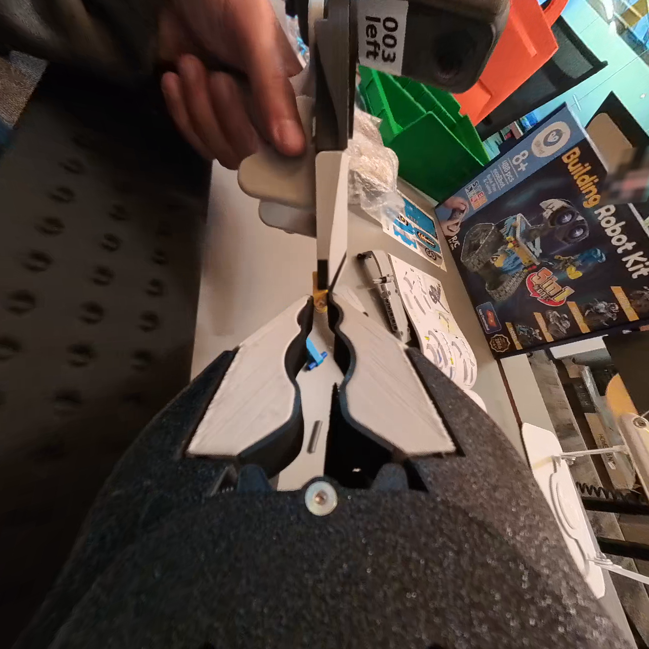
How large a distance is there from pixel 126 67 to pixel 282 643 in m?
0.253

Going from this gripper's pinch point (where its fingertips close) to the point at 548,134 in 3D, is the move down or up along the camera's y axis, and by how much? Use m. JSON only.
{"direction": "up", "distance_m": 0.268}

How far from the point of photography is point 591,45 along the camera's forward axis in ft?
11.291

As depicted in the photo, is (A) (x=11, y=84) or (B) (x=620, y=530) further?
(B) (x=620, y=530)

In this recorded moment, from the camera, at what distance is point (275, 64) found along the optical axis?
5.26 inches

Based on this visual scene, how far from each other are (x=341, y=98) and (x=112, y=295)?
0.146 metres

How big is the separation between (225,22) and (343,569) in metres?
0.213

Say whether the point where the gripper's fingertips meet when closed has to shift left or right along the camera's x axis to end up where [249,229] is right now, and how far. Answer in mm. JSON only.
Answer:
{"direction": "left", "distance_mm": 65}

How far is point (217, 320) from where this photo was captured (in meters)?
0.192

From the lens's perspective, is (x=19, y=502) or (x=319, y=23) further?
(x=319, y=23)

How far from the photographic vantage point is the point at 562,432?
265.8cm

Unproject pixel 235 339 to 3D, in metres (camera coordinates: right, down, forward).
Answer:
(-0.064, 0.011, 0.194)

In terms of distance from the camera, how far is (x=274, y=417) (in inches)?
2.81

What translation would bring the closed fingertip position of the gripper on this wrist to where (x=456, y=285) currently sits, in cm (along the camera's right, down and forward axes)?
(23.9, -5.5, 33.8)

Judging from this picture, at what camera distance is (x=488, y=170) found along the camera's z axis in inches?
18.69

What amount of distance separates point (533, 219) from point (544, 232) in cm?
2.7

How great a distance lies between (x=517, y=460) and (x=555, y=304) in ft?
1.508

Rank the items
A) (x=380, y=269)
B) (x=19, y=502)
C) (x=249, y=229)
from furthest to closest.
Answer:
(x=380, y=269) > (x=249, y=229) > (x=19, y=502)

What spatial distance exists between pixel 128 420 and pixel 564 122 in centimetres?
61.0

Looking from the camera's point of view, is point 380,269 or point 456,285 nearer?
point 380,269

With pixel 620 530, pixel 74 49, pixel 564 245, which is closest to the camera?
pixel 74 49

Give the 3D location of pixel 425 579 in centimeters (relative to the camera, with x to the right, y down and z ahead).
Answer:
(1.6, 3.9, 4.2)

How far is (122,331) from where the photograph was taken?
0.138 metres

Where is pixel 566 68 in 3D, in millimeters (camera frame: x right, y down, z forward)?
(841, -892, 948)

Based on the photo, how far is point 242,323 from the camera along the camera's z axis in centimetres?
20.3

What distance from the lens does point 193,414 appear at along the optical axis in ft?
0.237

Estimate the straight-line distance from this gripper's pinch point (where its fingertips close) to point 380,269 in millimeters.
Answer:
175
